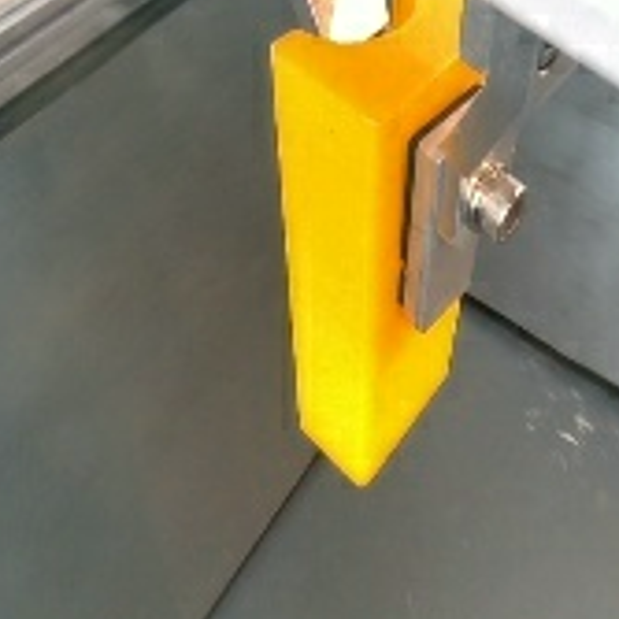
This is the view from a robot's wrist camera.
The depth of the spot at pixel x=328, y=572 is 33.9 cm.
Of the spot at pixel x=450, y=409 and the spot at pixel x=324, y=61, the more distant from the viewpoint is the spot at pixel x=450, y=409.
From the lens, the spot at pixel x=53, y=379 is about 29.5 cm away.
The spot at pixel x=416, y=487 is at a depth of 36.3 cm.
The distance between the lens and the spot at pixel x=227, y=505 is 33.7 cm.
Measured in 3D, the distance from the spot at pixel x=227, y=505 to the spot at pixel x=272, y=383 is 6.2 cm.
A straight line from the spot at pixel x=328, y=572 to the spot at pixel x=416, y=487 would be 7.1 cm long.
